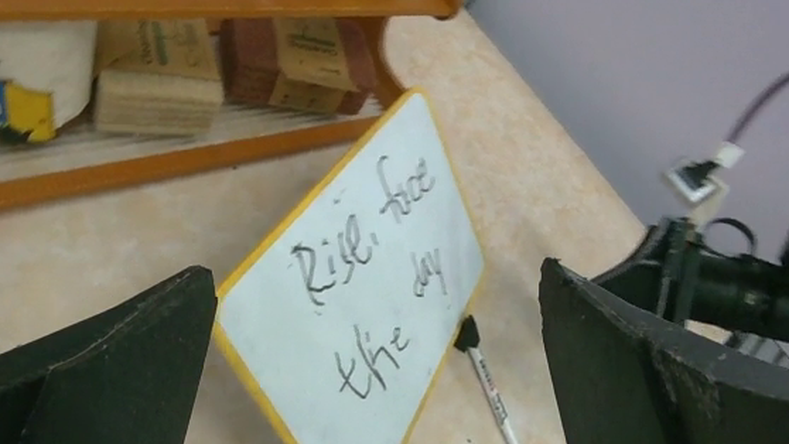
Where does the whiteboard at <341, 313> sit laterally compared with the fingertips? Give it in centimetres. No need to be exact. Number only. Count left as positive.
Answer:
+2
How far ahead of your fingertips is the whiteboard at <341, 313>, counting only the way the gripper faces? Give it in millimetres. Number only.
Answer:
104
